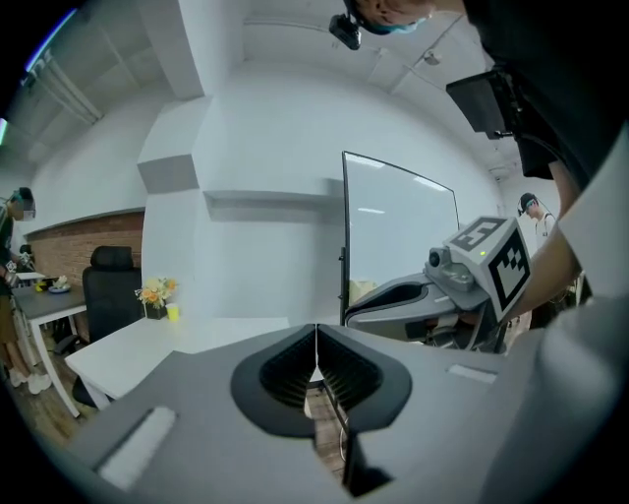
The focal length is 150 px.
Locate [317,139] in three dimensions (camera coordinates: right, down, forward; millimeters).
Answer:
(28, -794, 901)

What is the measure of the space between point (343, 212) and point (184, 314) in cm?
122.2

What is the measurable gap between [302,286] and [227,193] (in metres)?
0.767

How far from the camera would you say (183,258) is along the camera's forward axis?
656 millimetres

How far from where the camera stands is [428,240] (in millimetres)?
907

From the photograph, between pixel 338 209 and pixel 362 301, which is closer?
pixel 362 301

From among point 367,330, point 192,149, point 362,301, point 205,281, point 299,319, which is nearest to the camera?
point 367,330

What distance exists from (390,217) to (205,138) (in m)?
1.213

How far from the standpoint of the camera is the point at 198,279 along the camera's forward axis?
70.6 centimetres

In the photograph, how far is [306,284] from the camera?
0.994 m

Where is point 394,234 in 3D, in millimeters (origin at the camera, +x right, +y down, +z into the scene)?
(485, -103, 829)

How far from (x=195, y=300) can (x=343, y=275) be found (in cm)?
81.3

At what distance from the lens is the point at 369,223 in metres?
0.787

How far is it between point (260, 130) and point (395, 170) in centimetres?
95.4

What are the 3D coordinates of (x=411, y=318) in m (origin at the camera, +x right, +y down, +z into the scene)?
(0.084, 0.057, 0.108)

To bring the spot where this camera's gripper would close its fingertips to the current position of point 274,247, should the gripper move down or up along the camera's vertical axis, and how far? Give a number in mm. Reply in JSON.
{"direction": "up", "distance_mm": 82}

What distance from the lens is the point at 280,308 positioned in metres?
0.950

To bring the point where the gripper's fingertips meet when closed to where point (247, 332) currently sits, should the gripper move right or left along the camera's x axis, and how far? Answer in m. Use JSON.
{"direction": "left", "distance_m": 0.303}

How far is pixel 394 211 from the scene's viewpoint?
0.837 m

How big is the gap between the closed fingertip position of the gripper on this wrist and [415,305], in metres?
0.086

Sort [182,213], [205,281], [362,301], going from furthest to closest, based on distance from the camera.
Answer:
[205,281], [182,213], [362,301]

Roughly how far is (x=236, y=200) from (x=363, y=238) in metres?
0.844

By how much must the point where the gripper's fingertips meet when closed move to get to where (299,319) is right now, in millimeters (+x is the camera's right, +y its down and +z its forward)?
(-110, 414, 865)

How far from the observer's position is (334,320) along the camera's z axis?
1.030 m

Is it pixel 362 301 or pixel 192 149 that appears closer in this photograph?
pixel 362 301

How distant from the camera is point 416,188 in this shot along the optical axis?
2.956 ft

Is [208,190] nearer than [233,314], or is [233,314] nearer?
[208,190]
